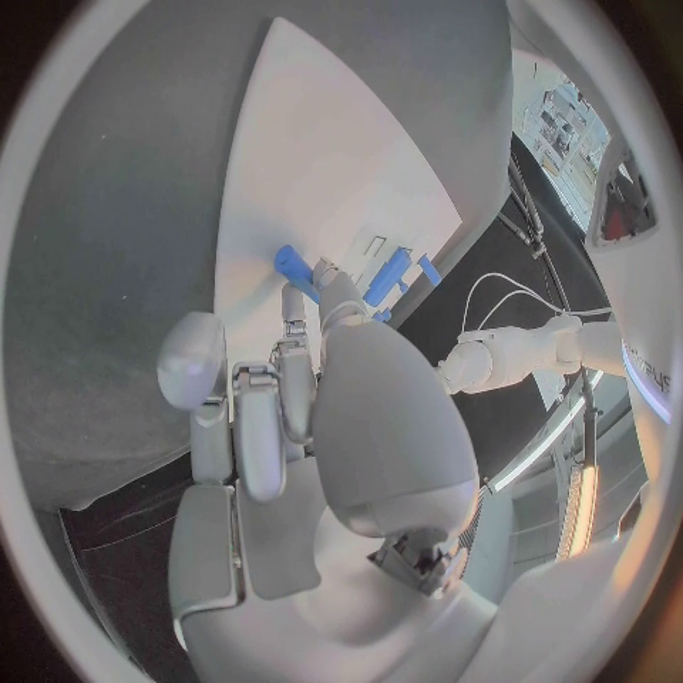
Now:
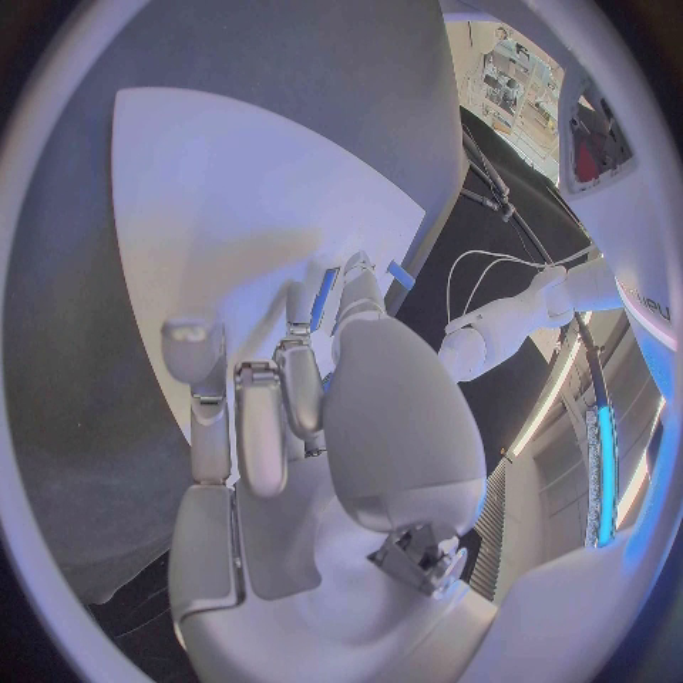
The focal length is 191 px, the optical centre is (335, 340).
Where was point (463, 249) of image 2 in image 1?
[489, 269]
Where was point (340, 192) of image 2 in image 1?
[401, 178]
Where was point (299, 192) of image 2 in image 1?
[373, 166]
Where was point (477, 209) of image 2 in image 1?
[509, 237]
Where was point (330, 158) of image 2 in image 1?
[401, 148]
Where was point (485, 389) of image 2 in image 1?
[482, 411]
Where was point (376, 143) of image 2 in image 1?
[436, 147]
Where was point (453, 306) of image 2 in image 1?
[469, 319]
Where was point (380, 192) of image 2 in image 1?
[429, 189]
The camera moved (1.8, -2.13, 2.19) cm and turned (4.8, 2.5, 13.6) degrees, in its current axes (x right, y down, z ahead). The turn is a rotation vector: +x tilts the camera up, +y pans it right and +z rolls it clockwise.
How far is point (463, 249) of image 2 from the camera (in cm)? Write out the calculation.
Match in image 1: (489, 269)
Lens distortion: too large to triangulate
Depth ≈ 60.7 cm
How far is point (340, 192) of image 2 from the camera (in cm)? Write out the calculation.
Match in image 1: (401, 178)
Lens distortion: too large to triangulate
Depth ≈ 11.1 cm
